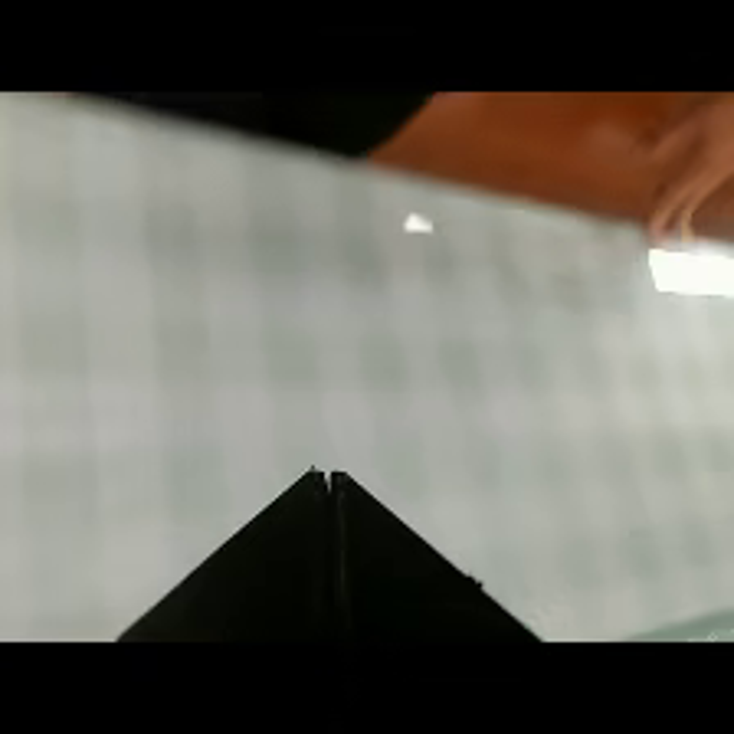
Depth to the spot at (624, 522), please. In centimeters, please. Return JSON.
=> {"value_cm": 64.8}
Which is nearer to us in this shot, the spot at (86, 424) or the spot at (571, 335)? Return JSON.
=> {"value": "spot at (86, 424)"}
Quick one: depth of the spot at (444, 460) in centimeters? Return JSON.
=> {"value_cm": 56.9}
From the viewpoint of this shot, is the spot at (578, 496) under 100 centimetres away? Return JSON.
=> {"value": true}
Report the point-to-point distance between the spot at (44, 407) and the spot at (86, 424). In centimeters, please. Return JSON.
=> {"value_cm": 2.4}
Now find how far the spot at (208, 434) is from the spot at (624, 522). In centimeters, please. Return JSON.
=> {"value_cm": 36.7}
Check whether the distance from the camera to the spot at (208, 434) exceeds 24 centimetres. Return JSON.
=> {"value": true}
